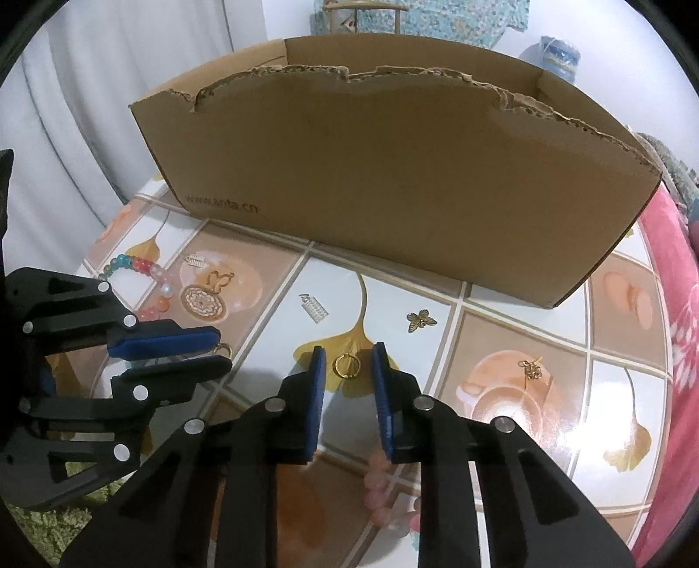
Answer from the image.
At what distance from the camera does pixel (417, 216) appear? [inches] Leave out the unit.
4.8
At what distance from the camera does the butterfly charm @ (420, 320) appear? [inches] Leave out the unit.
5.5
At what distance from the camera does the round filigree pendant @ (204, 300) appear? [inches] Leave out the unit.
6.1
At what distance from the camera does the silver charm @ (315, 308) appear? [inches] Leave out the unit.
5.8
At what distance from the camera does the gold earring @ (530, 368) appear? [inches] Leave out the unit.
4.7
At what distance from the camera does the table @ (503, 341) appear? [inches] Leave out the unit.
5.1
